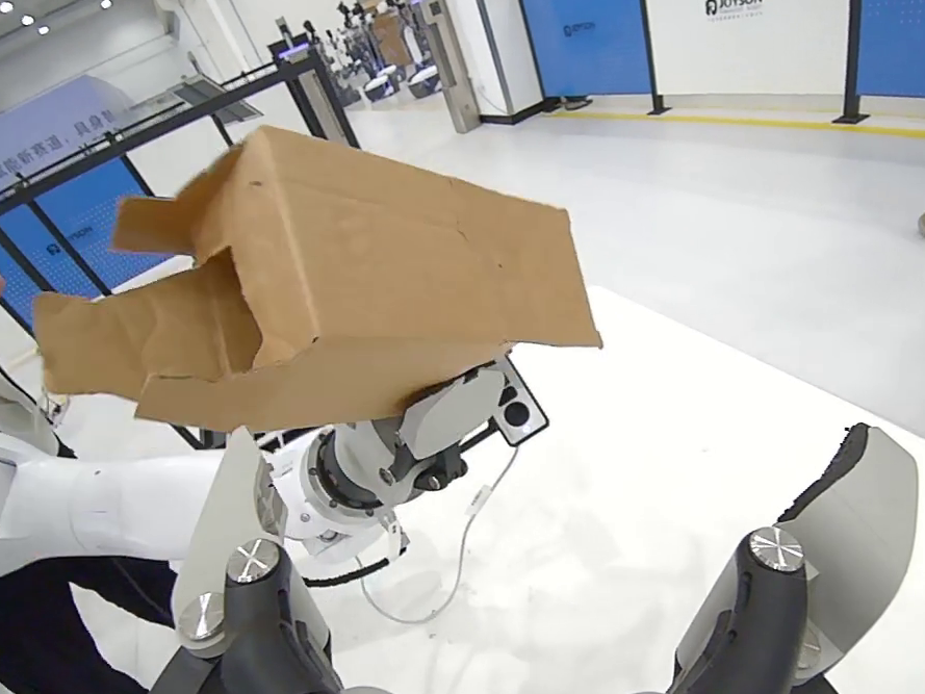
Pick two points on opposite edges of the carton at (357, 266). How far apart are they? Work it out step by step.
Physical size ≈ 21.8 cm
Opposite edges: (35, 315), (571, 235)
Apparent size = √((571 - 35)² + (315 - 235)²) = 542 px
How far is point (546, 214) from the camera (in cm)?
24.4
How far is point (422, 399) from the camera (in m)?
0.23
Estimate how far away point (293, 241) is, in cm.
15.6
